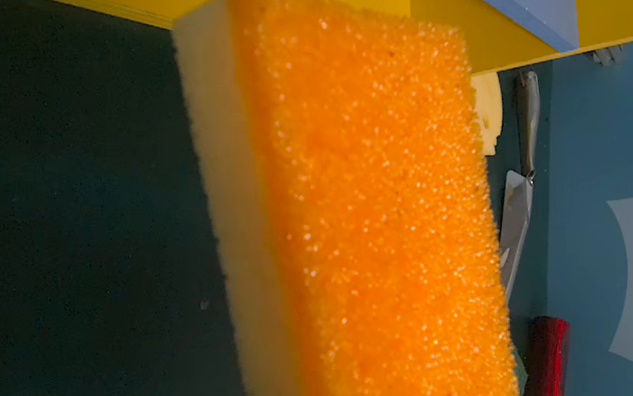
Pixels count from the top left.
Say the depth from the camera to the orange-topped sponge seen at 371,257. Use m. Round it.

0.09

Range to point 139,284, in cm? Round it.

25

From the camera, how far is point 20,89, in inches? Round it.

9

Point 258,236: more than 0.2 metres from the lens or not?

No.

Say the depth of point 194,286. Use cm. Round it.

27

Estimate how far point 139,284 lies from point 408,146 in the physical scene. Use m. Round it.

0.19

